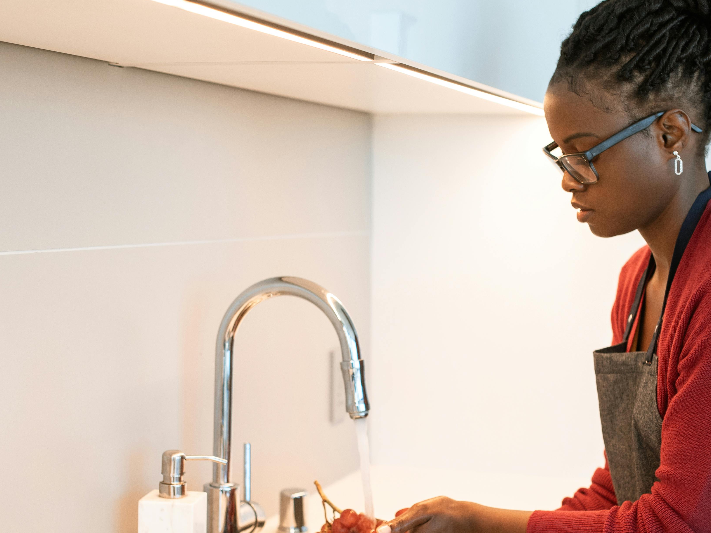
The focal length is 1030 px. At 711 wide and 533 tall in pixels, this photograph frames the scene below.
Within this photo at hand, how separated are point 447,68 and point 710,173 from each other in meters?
0.37

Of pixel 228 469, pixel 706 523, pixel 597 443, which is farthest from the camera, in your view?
pixel 597 443

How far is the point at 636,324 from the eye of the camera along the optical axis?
1375 mm

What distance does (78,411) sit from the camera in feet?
3.97

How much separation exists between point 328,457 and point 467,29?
0.88 metres

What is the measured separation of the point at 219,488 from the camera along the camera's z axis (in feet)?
4.36

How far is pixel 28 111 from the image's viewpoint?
113 cm

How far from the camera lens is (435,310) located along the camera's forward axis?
6.56 feet

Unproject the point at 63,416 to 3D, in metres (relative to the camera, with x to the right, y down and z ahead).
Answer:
(-0.34, 0.17, 1.18)

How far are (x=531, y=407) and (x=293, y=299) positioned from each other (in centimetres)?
52

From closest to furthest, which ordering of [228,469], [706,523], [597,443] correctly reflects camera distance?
[706,523], [228,469], [597,443]

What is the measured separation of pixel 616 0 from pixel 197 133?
23.0 inches

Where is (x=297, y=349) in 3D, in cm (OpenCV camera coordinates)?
(-10, 14, 177)

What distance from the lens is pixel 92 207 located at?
123 cm

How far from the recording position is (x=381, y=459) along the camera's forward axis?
2.06 m

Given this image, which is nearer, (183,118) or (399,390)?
(183,118)

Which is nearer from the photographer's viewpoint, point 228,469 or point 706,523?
point 706,523

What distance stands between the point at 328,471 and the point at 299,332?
0.98 ft

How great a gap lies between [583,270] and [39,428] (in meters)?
1.07

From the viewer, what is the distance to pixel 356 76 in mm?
1342

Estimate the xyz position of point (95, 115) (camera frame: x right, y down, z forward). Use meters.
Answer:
(-0.31, -0.18, 1.24)

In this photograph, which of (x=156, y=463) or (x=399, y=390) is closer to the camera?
(x=156, y=463)

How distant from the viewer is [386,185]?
203cm
